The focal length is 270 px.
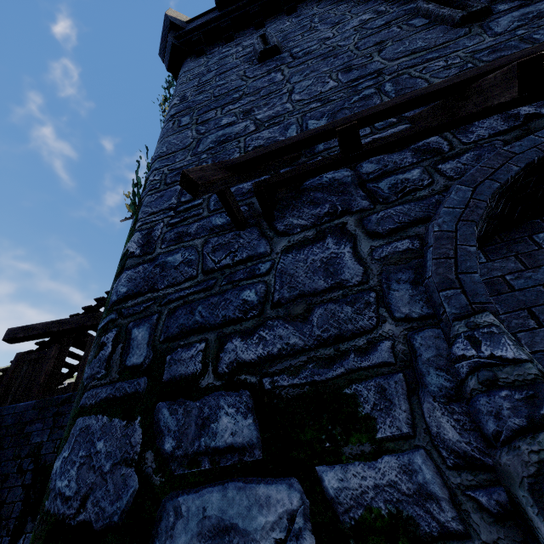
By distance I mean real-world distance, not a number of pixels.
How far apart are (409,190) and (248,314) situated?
6.29 ft

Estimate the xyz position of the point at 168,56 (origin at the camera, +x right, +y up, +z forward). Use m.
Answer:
(-3.48, 7.26, 9.16)

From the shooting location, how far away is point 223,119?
5.05 m

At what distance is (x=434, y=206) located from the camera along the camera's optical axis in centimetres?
241

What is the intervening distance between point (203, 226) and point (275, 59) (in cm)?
519

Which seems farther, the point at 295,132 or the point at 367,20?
the point at 367,20

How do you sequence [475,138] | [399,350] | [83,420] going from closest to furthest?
[399,350] → [83,420] → [475,138]

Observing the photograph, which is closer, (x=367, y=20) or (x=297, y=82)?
(x=297, y=82)

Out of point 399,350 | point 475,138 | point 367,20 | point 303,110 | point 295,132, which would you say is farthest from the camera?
point 367,20

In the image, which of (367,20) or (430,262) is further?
(367,20)

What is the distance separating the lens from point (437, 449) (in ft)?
4.83

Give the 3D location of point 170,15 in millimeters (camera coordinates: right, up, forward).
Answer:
(-3641, 9186, 9750)

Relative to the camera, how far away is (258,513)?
5.08 feet

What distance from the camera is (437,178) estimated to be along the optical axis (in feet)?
8.48

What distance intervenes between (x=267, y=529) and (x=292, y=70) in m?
6.72

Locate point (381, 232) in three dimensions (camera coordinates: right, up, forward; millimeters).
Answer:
(975, 353, 2428)

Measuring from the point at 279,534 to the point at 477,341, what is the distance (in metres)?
1.54

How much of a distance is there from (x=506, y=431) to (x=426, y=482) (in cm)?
47

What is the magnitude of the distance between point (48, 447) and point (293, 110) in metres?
6.73

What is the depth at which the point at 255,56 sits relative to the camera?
657 centimetres

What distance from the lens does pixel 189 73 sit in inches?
306

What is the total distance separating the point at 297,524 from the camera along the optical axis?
4.83ft

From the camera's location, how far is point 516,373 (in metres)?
1.39
